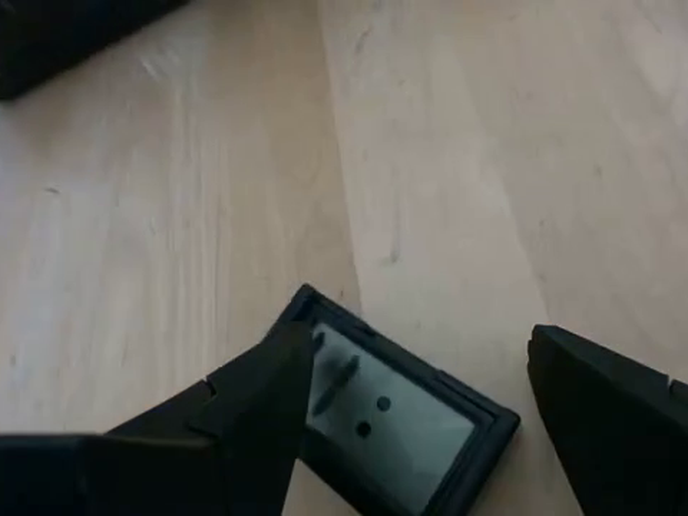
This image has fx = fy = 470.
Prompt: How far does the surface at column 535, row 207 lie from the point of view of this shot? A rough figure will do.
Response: 12 cm

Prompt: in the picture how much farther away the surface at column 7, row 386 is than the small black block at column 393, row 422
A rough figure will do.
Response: 6 cm

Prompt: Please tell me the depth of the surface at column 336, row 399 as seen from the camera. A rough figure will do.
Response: 11 cm

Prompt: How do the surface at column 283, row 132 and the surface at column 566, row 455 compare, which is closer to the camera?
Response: the surface at column 566, row 455

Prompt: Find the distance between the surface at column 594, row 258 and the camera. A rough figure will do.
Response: 11 cm

